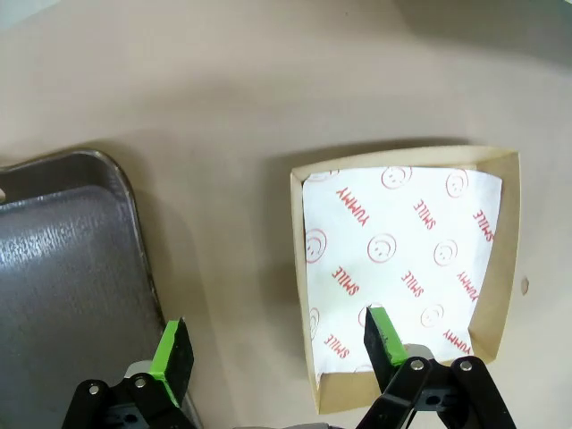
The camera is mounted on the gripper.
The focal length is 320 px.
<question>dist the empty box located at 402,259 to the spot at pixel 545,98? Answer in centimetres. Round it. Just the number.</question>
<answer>17</answer>
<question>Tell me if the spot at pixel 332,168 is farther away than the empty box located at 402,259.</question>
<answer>No</answer>
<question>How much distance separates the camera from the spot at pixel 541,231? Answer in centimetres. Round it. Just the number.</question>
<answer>19</answer>
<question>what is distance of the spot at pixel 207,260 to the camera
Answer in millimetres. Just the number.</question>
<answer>171</answer>
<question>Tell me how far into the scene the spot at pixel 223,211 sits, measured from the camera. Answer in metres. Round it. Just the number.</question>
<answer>0.17</answer>
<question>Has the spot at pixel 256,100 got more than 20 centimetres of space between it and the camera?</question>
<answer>No</answer>
